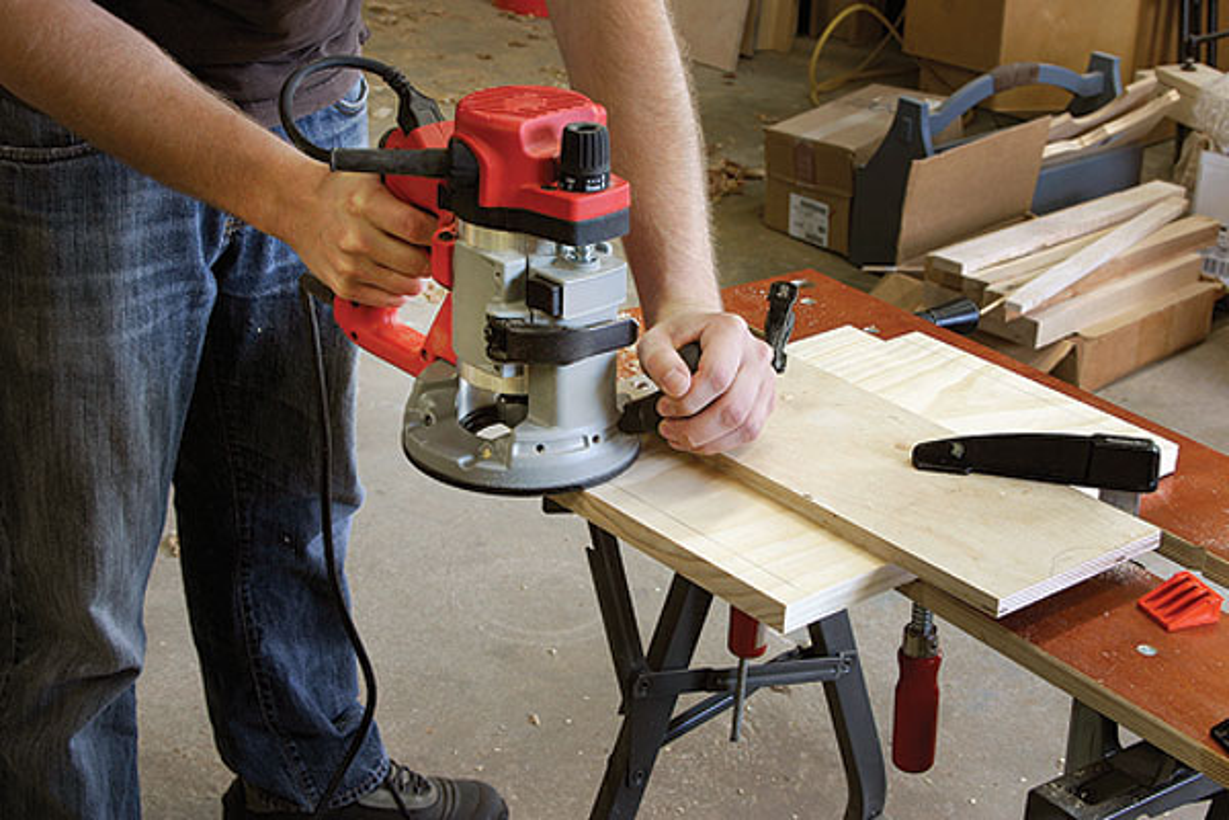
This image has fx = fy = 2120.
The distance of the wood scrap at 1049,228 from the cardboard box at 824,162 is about 42cm.
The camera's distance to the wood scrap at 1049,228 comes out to 267cm.
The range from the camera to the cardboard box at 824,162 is 299cm.
